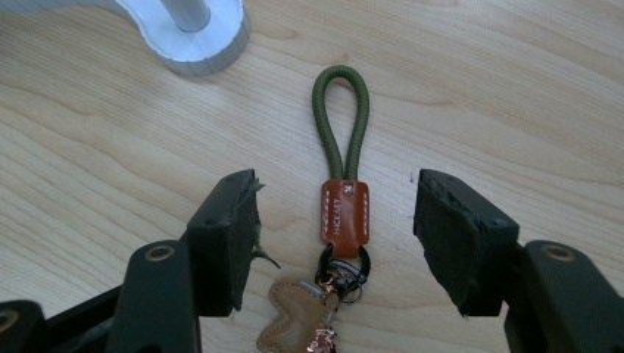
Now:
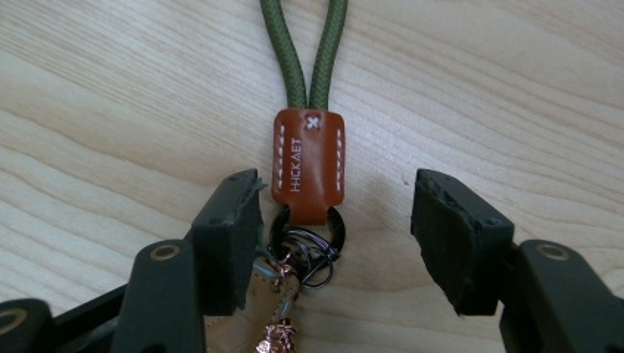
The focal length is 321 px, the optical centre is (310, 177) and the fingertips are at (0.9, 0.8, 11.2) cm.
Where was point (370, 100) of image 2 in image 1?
[385, 172]
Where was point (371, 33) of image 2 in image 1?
[385, 127]
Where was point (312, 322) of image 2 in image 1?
[347, 331]
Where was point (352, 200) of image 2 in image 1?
[375, 241]
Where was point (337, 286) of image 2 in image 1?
[365, 303]
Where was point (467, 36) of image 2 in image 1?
[450, 128]
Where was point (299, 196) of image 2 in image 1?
[339, 237]
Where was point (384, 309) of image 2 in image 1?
[400, 322]
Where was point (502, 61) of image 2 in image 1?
[476, 144]
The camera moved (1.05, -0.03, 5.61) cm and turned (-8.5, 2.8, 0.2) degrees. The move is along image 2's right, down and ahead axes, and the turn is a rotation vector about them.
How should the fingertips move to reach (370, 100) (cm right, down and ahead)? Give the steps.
In image 1: (385, 172)
Lens distortion: small
Corrected for the turn = (385, 172) rotated by (8.5, -2.8, -0.2) degrees = (369, 124)
Disparity in y = 124 - 100 = 24 px
Pixels from centre = 124 - 177 = -53 px
Depth = (focal length * move down - pixels from centre * move ahead) / disparity = (321 * (-0.03) - (-53) * 5.61) / 24 = (-9.63 - (-297.33)) / 24 = 287.7 / 24 = 12.0 cm
Right of the camera = (x - centre x) * depth / focal length = (370 - 310) * 12.0 / 321 = 2.2 cm
Down from the camera = (y - centre y) * depth / focal length = (100 - 177) * 12.0 / 321 = -2.9 cm
Offset = (right, down, depth) - fingertips = (2.2, -2.9, 12.0) - (0.9, 0.8, 11.2) = (1.3, -3.7, 0.8) cm
Between the fingers? no
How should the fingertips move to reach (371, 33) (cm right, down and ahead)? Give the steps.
In image 1: (385, 127)
Lens distortion: small
Corrected for the turn = (385, 127) rotated by (8.5, -2.8, -0.2) degrees = (371, 77)
Disparity in y = 77 - 33 = 44 px
Pixels from centre = 77 - 177 = -100 px
Depth = (focal length * move down - pixels from centre * move ahead) / disparity = (321 * (-0.03) - (-100) * 5.61) / 44 = (-9.63 - (-561)) / 44 = 551.37 / 44 = 12.5 cm
Right of the camera = (x - centre x) * depth / focal length = (371 - 310) * 12.5 / 321 = 2.4 cm
Down from the camera = (y - centre y) * depth / focal length = (33 - 177) * 12.5 / 321 = -5.6 cm
Offset = (right, down, depth) - fingertips = (2.4, -5.6, 12.5) - (0.9, 0.8, 11.2) = (1.5, -6.4, 1.3) cm
Between the fingers? no
